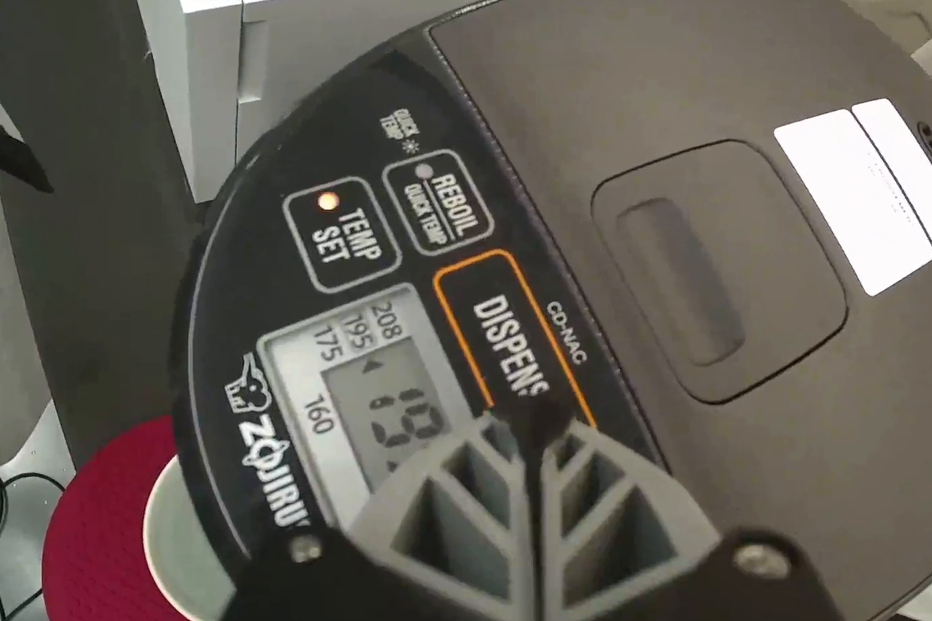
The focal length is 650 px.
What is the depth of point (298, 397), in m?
0.12
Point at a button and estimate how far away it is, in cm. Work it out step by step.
Pixel: (338, 225)
Opposite edges: (300, 250), (384, 215)
Apparent size = sqrt((384 - 300)**2 + (250 - 215)**2) = 91 px
Actual size ~ 1.8 cm
Depth = focal length * actual size / apparent size = 650 * 1.8 / 91 = 12.9 cm
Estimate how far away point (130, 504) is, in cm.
35.2
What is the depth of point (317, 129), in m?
0.14
